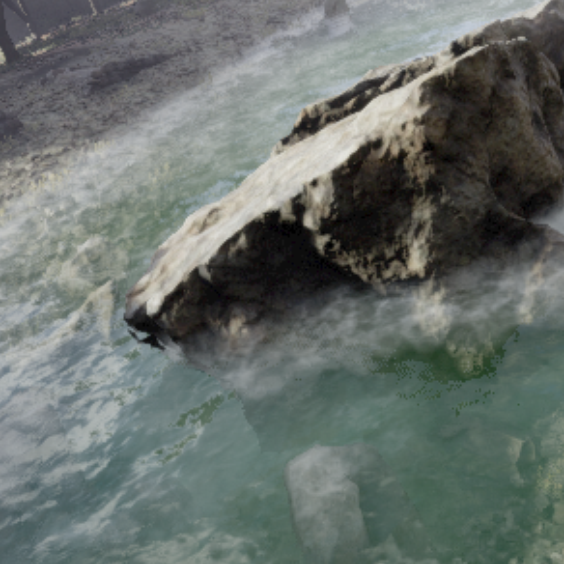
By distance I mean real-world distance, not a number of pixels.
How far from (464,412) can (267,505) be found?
5.54 ft

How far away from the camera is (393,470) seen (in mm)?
4080

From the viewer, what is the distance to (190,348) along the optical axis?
14.7ft

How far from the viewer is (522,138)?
13.6ft

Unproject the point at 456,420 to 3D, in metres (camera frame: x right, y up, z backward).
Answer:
(1.28, -1.01, -4.38)

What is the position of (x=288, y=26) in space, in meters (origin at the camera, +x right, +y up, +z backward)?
(0.21, 6.30, -15.73)

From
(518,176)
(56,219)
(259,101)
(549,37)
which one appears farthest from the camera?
(259,101)

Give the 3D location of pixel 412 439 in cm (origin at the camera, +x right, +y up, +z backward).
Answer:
(99, -119, -453)

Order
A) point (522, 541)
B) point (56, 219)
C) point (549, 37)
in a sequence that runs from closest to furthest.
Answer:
1. point (522, 541)
2. point (549, 37)
3. point (56, 219)

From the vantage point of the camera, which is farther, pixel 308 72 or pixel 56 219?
pixel 308 72

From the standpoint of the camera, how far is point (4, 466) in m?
4.76

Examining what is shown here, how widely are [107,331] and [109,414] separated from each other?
982mm

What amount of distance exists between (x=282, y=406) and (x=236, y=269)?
1230mm

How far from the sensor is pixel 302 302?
4476 millimetres

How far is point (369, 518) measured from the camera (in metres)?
3.87

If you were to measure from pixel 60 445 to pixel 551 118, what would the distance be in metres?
4.75

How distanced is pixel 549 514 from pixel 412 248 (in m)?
1.98

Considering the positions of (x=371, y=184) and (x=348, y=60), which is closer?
(x=371, y=184)

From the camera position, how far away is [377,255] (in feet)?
13.8

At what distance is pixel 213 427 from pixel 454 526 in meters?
2.26

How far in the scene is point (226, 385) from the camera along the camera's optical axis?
5.60m

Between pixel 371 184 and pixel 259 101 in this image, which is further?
pixel 259 101

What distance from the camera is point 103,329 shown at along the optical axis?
657 cm
